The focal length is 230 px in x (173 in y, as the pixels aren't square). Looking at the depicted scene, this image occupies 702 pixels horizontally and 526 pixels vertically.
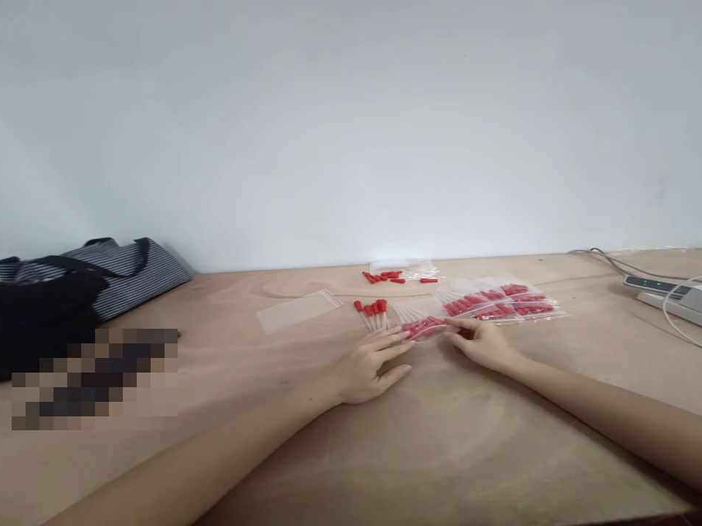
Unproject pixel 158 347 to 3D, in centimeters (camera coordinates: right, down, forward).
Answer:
(-32.3, 19.6, 48.2)

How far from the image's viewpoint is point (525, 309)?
374 mm

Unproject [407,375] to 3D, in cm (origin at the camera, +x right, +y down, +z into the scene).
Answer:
(7.7, 20.1, 29.8)

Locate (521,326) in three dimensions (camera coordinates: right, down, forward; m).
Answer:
(0.288, 0.145, 0.340)

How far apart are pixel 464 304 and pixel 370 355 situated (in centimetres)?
23.0

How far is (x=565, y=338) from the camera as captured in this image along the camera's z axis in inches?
11.77

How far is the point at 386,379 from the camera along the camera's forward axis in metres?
0.28

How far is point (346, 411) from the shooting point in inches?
10.77

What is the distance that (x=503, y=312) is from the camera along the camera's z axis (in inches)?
14.62

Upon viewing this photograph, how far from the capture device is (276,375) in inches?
13.77

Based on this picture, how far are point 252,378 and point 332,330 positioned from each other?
132mm

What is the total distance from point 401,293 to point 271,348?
27.7 centimetres

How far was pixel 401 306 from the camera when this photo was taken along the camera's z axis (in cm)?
45.4

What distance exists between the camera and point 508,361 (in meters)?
0.24

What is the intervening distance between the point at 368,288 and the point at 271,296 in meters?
0.22

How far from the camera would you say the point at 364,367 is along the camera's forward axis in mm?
277
